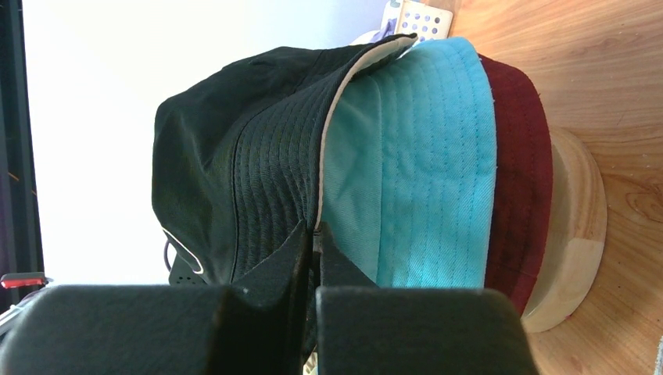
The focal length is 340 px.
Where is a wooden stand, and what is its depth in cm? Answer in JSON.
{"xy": [578, 211], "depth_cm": 18.6}
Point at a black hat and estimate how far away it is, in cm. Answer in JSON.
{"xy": [258, 156], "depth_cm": 15.4}
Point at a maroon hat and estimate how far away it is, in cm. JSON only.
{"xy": [520, 173], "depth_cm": 15.6}
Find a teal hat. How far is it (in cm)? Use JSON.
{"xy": [421, 156], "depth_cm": 15.0}
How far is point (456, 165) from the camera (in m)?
0.144
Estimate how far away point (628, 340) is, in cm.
16.3
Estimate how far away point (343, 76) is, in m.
0.145
